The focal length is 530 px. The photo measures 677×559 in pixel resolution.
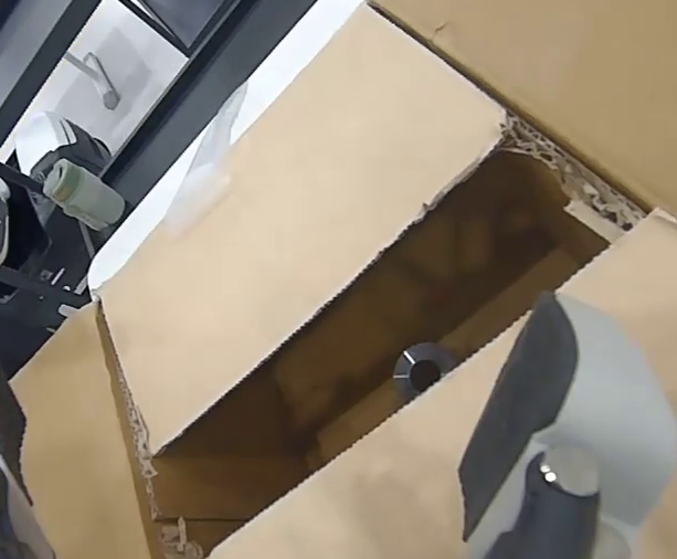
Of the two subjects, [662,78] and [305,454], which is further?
[305,454]

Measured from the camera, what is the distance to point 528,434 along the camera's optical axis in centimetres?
8.3

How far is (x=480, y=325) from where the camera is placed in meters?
0.340

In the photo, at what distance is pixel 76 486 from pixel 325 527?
0.520ft

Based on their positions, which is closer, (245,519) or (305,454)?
(245,519)

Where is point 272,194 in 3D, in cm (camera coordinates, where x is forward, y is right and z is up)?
(26.3, -3.3, 4.0)

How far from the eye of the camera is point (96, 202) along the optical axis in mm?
872

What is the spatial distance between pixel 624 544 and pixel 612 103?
147 mm

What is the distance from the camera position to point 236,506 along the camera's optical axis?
0.927ft

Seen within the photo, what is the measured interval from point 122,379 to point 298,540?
15.1 centimetres

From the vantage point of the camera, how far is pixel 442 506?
0.167 m

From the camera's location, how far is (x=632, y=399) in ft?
0.268

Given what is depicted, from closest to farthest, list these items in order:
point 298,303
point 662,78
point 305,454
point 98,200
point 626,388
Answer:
point 626,388 < point 662,78 < point 298,303 < point 305,454 < point 98,200

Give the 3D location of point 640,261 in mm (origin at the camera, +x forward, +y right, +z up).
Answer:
(163, 88, 5)

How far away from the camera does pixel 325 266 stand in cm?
23.2

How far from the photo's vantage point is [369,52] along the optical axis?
0.833 feet

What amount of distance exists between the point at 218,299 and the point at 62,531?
14.5 cm

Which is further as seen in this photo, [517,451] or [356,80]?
[356,80]

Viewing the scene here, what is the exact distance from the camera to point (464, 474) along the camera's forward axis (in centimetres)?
9.7

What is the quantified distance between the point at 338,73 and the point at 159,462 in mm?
212

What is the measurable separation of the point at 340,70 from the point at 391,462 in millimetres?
183

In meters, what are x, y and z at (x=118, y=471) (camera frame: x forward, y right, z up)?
(0.258, -0.109, -0.097)

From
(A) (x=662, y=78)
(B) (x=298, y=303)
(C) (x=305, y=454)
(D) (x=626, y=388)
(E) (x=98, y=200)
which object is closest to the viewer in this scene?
(D) (x=626, y=388)
